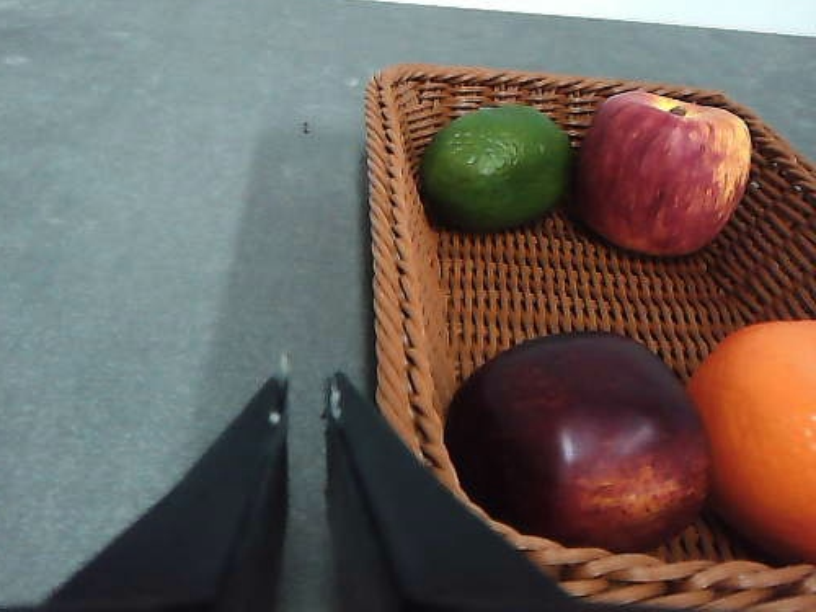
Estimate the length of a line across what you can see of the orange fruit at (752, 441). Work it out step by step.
True size ≈ 6.3 cm
Opposite edges: (752, 325), (752, 539)
Size in pixels = 539 − 325 = 214 px
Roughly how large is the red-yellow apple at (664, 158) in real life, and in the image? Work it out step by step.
True size ≈ 6.8 cm
Opposite edges: (644, 251), (677, 101)
Size in pixels = √((677 − 644)² + (251 − 101)²) = 154 px
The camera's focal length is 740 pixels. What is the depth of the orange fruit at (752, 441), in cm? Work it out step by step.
Depth = focal length × true size / size in pixels = 740 × 6.3 / 214 = 21.8 cm
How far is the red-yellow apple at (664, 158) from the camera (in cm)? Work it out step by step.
Depth = focal length × true size / size in pixels = 740 × 6.8 / 154 = 32.7 cm
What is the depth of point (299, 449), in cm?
25.9
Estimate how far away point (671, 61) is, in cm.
63.2
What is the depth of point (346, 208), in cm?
39.5
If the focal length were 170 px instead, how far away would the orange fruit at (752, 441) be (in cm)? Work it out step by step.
Depth = focal length × true size / size in pixels = 170 × 6.3 / 214 = 5.0 cm
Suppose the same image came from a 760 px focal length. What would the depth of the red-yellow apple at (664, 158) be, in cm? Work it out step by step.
Depth = focal length × true size / size in pixels = 760 × 6.8 / 154 = 33.6 cm
